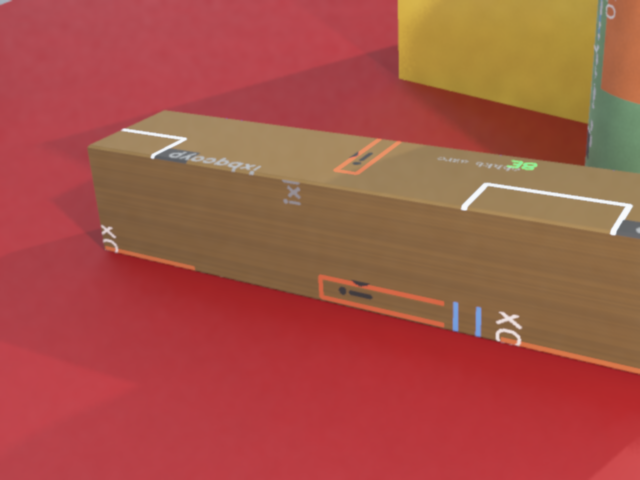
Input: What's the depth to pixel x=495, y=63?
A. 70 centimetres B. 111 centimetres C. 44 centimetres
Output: C. 44 centimetres
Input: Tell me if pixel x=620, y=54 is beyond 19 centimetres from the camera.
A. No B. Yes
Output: B. Yes
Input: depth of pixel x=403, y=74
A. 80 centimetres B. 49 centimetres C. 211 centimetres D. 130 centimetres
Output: B. 49 centimetres
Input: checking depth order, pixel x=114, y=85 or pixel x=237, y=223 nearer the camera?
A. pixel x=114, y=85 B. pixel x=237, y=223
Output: B. pixel x=237, y=223
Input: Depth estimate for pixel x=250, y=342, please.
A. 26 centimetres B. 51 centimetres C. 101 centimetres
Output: A. 26 centimetres
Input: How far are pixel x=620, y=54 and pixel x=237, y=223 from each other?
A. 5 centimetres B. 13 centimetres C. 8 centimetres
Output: B. 13 centimetres
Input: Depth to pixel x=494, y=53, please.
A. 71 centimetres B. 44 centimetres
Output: B. 44 centimetres
